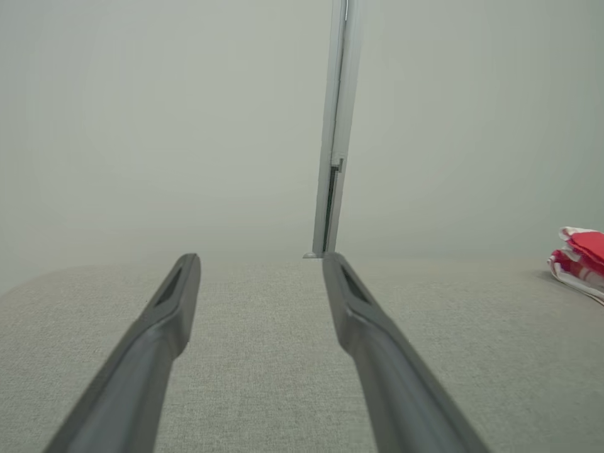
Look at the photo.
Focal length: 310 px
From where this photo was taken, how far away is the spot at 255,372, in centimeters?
27.5 centimeters.
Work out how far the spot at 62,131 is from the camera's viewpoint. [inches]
26.3 inches.
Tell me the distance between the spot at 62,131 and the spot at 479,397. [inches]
35.3 inches.
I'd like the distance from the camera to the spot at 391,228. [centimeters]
88.8 centimeters.
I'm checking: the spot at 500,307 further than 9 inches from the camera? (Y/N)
Y.
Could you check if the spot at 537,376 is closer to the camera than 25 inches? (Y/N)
Y.
